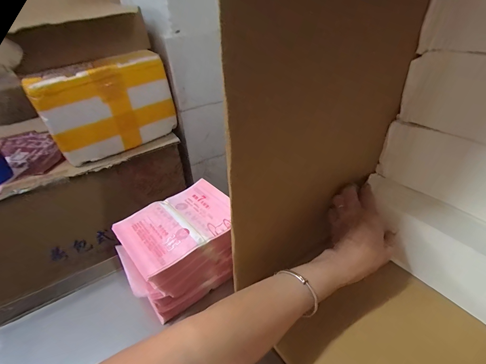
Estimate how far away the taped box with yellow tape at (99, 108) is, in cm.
56.4
